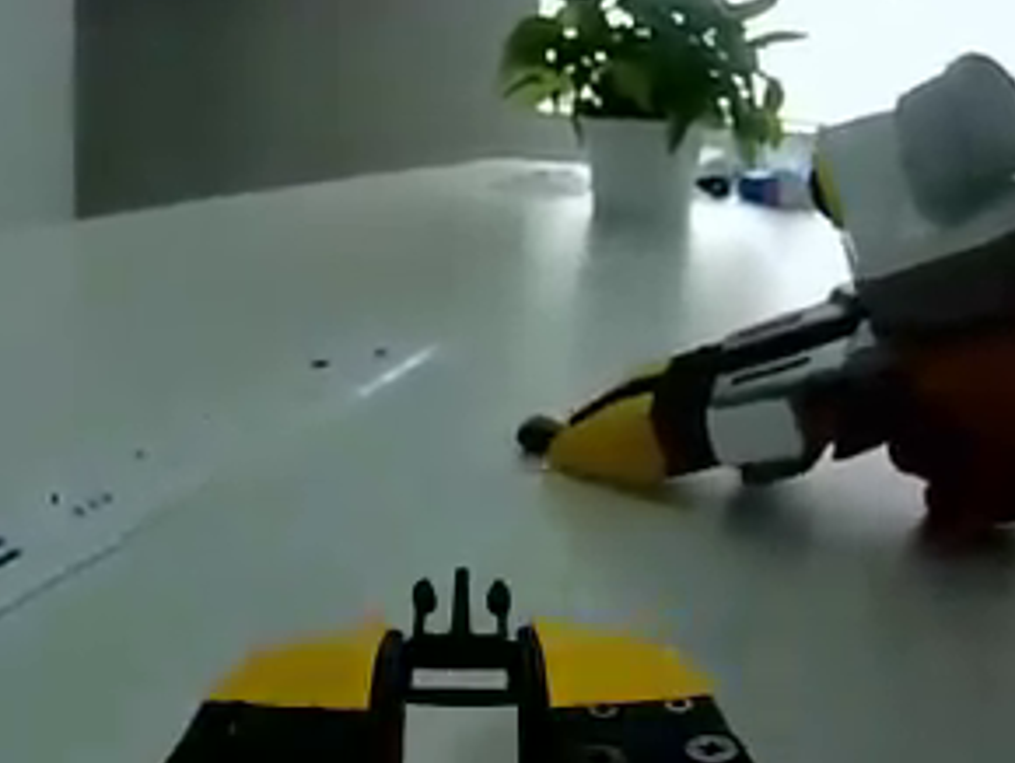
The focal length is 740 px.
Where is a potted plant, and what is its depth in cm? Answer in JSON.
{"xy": [652, 61], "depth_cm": 78.3}
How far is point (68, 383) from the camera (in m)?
0.33
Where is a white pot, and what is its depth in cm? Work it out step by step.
Position in the image: (642, 183)
Edge pixels: (593, 173), (694, 173)
Span in the image = 694 - 593 = 101 px
Real span ≈ 12.3 cm
Depth = focal length * real span / span in the image = 740 * 12.3 / 101 = 90.1 cm
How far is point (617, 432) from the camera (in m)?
0.25
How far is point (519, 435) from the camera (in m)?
0.29
